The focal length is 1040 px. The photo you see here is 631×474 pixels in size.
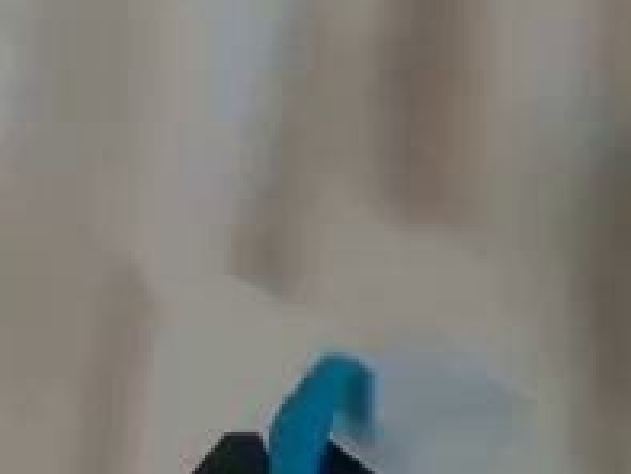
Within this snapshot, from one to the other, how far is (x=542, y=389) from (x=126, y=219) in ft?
0.374

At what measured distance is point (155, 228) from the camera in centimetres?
27.0

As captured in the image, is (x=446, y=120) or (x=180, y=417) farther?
(x=446, y=120)

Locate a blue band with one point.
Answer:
(325, 392)

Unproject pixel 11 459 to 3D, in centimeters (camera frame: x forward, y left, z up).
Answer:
(23.9, 7.3, -5.3)

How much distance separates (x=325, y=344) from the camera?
0.859ft

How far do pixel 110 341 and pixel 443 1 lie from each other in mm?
141

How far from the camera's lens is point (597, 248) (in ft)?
0.930

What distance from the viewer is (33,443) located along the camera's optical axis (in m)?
0.241

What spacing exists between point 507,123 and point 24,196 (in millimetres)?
134

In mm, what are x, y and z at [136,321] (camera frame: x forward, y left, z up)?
(258, 46, -21)

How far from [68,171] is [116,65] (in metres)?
0.036

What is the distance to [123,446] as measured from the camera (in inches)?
9.60

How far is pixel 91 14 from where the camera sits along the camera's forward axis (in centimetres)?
29.6

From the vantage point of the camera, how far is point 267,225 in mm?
274

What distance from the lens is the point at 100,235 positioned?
26.7cm
